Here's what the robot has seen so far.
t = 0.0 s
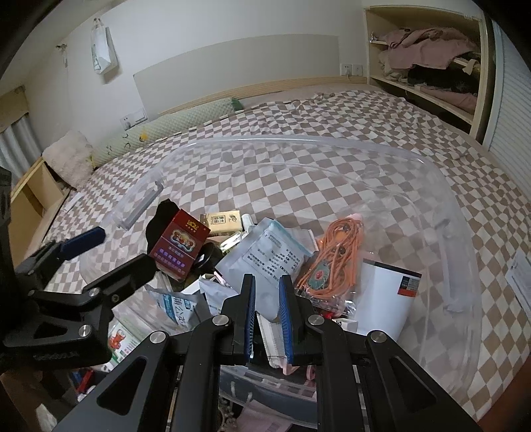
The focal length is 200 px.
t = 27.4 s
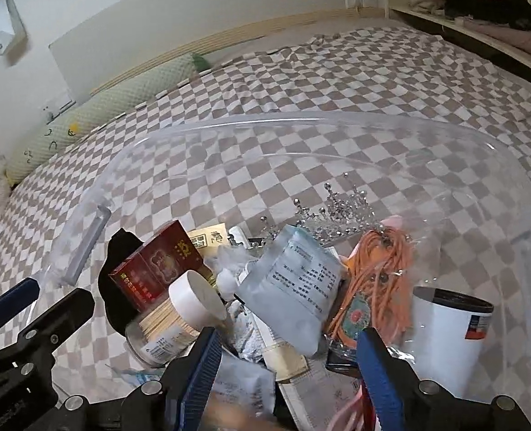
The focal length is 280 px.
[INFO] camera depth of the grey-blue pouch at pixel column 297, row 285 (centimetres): 18.8
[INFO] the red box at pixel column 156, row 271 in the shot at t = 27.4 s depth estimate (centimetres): 24.8
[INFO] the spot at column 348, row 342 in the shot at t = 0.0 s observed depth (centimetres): 6.5
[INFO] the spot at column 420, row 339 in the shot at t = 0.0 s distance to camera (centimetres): 21.0
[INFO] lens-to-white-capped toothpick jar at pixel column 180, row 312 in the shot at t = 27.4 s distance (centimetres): 19.0
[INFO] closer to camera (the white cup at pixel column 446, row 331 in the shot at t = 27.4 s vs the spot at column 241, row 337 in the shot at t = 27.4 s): white cup at pixel column 446, row 331 in the shot at t = 27.4 s
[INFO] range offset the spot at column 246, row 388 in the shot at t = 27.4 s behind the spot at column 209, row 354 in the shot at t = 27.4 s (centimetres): 7.4
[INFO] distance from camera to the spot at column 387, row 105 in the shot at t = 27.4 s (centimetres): 54.7
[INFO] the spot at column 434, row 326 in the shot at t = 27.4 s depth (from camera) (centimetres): 14.3
